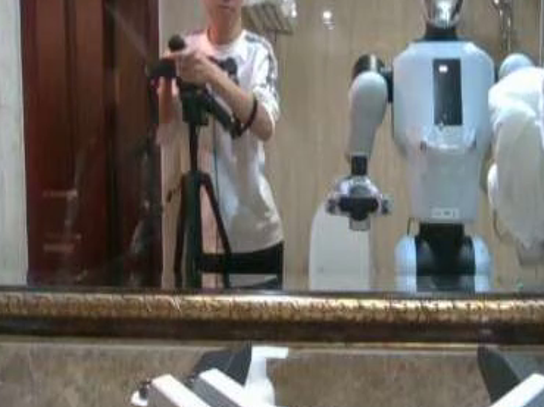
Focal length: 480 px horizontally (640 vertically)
[request] Which of these is closer to the viewer: the spot at pixel (x=65, y=106) or the spot at pixel (x=363, y=328)?
[reply] spot at pixel (x=363, y=328)
[request] depth of the spot at pixel (x=447, y=210)
Give it in meters. A rough figure will do.
[reply] 1.1
[request] Between the spot at pixel (x=410, y=147) and the spot at pixel (x=196, y=221), which is further from where the shot was taken?
[reply] spot at pixel (x=196, y=221)
[request] Distance, the spot at pixel (x=363, y=328) to the spot at pixel (x=91, y=81)? Give it in meters. A rough figure will do.
[reply] 1.7
[request] Need to know the nearer one: the spot at pixel (x=222, y=254) or the spot at pixel (x=91, y=81).
[reply] spot at pixel (x=222, y=254)
[request] What's the 3D distance the spot at pixel (x=447, y=210) to the spot at pixel (x=65, y=106)? Give it in meters. A rough figure will do.
[reply] 1.5
